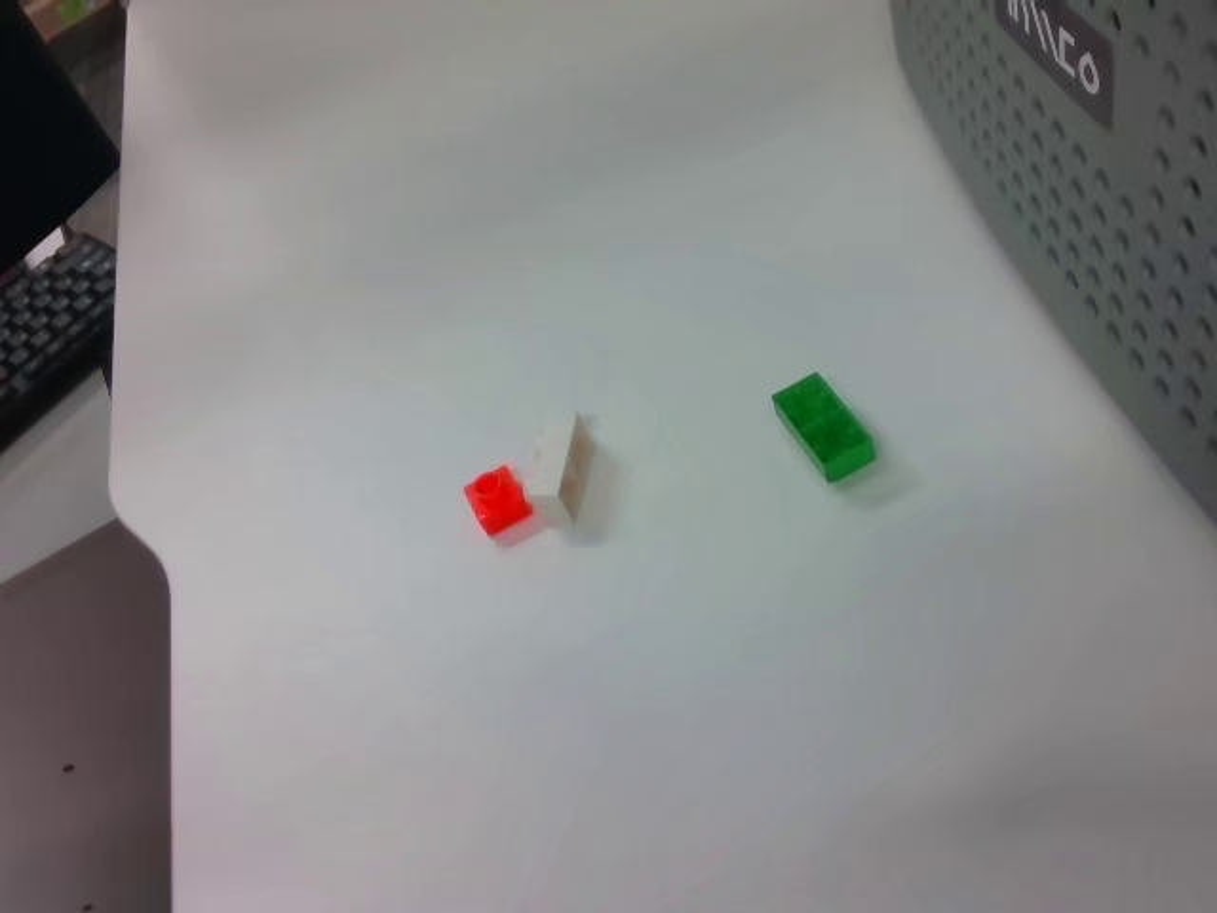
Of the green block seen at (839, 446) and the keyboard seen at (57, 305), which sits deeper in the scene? The keyboard.
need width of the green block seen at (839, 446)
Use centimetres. About 1.6 centimetres.
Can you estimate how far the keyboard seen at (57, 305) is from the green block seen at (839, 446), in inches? About 26.0 inches.
